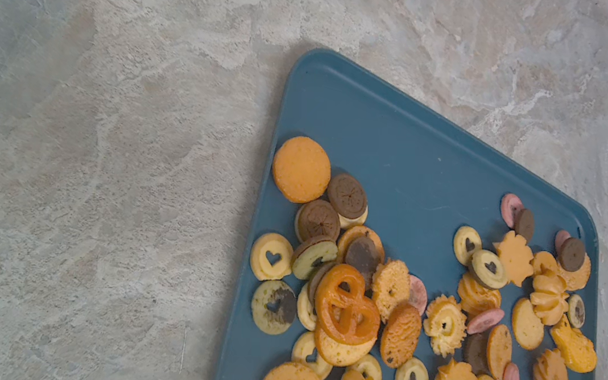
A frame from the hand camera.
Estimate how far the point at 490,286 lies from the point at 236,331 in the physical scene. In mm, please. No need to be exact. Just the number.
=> 202
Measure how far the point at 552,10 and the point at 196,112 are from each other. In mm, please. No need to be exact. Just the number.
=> 433
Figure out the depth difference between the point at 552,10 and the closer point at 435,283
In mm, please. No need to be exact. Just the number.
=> 152
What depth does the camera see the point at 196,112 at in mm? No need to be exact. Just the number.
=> 225
